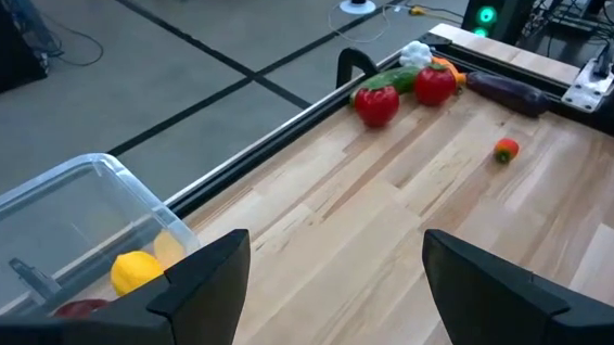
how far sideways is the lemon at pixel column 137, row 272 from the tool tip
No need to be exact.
190mm left
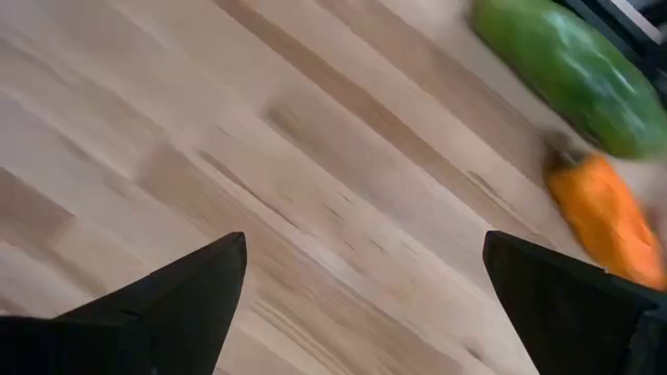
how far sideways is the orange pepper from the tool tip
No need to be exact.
171mm right
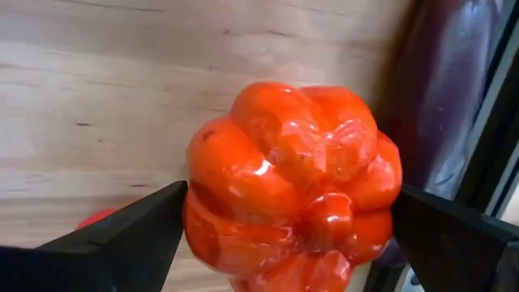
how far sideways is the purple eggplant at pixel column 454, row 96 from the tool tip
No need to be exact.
71mm right
